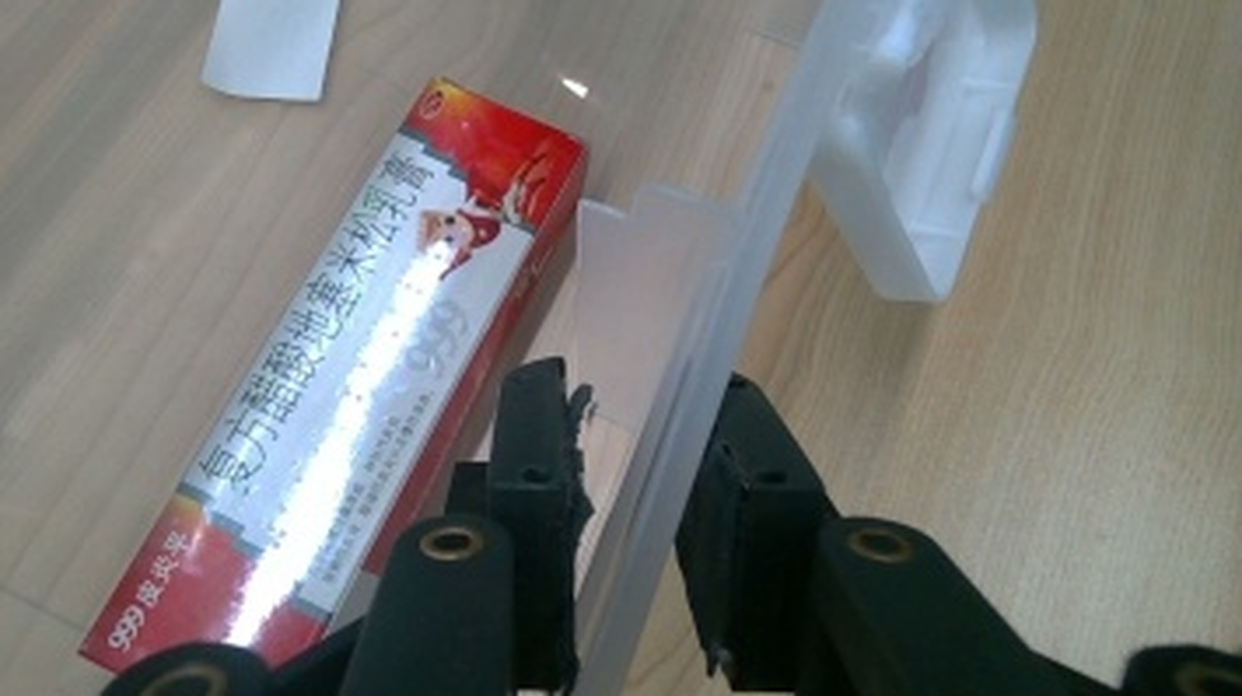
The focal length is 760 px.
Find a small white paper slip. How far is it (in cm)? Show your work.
Position in the image: (278, 26)
Endpoints: (217, 14), (330, 38)
Apparent size = √((330 - 217)² + (38 - 14)²) = 116 px
Physical size ≈ 3.4 cm
Depth = focal length · physical size / apparent size = 760 · 3.4 / 116 = 22.3 cm
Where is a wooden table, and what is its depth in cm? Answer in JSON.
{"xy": [1135, 351], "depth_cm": 18.8}
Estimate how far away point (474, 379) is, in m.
0.165
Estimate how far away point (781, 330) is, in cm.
18.9
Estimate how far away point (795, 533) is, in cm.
7.5
